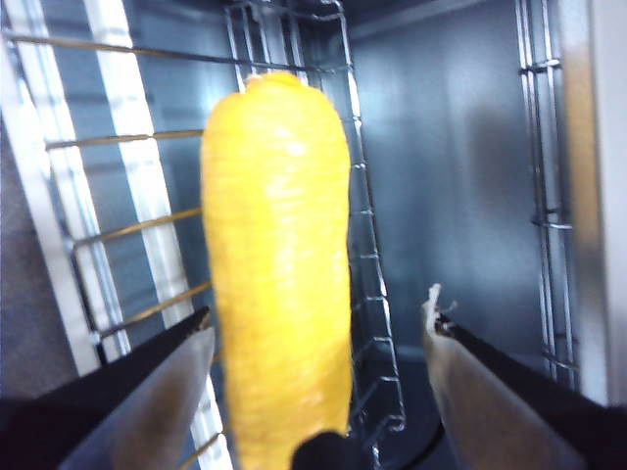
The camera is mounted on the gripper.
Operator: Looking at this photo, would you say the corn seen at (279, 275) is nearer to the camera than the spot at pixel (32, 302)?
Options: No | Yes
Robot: Yes
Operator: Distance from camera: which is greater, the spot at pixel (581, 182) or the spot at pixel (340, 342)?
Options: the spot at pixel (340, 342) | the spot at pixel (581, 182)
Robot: the spot at pixel (340, 342)
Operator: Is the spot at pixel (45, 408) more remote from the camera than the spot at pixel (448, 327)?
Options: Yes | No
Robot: No
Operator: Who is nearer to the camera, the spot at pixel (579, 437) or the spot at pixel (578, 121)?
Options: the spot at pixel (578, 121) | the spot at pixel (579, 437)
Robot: the spot at pixel (579, 437)
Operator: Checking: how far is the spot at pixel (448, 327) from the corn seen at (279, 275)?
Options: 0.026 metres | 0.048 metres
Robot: 0.048 metres
